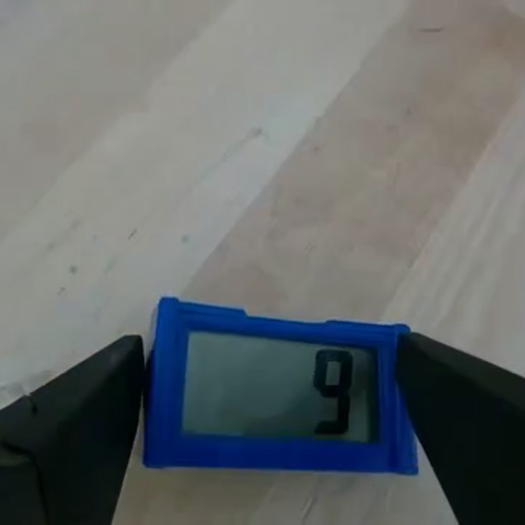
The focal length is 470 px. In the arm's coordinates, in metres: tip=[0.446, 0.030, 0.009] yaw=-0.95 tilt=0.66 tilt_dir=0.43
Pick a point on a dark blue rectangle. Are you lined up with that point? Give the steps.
Dark blue rectangle: pixel (274, 394)
Where the gripper would land, going straight down: (267, 350)
Error right in the image: about 0.001 m
Error up in the image: about -0.011 m
Image right, in the arm's axes = (cos(yaw), sin(yaw)) = (cos(-0.95), sin(-0.95)) = (0.582, -0.813)
Image up, in the arm's axes = (-sin(yaw), cos(yaw)) = (0.813, 0.582)
Move = error right * image right + error up * image up = 0.001 * (0.582, -0.813) + (-0.011) * (0.813, 0.582) = (-0.008, -0.007) m
Target = tip + move = (0.446, 0.030) + (-0.008, -0.007) = (0.438, 0.023) m
Distance to move = sqrt((-0.008)^2 + (-0.007)^2) = 0.011 m
Lined up (within 0.02 m)? 0.011 < 0.02, so yes
